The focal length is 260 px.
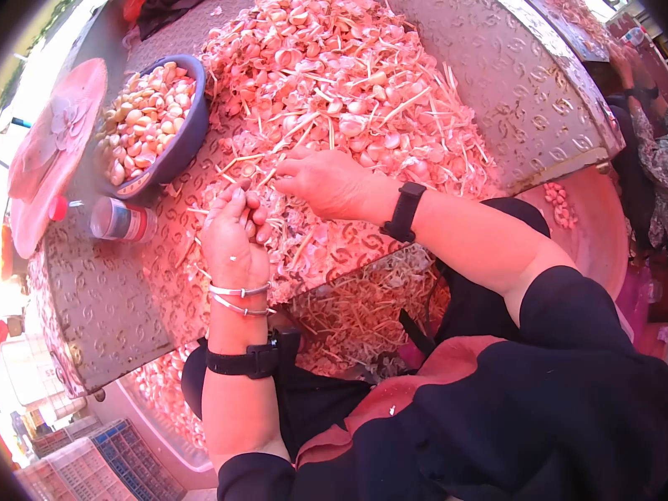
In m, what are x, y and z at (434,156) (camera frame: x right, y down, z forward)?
(0.145, -0.138, 0.337)

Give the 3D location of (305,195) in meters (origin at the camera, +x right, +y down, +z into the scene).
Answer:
(-0.032, -0.062, 0.283)

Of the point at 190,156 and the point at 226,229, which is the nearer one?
the point at 226,229

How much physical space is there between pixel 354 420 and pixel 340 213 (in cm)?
25.7

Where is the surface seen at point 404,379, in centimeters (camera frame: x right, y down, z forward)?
(8.3, 15.2, 27.0)

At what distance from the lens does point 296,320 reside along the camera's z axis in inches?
27.70

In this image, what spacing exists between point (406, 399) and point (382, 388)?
0.04 metres

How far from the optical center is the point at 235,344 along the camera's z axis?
222 mm

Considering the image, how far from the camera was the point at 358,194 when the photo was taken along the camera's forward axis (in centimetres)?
27.8

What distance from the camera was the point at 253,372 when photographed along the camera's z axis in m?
0.23

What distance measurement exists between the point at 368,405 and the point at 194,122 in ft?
1.58

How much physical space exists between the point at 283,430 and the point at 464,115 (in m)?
0.54

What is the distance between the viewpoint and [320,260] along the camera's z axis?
1.198ft

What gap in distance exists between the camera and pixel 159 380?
1.563 ft

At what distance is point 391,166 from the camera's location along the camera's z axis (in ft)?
1.16

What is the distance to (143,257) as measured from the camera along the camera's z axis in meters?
0.39

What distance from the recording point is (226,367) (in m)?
0.22

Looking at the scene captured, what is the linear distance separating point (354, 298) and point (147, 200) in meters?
0.54

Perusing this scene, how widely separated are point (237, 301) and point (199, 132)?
319 mm
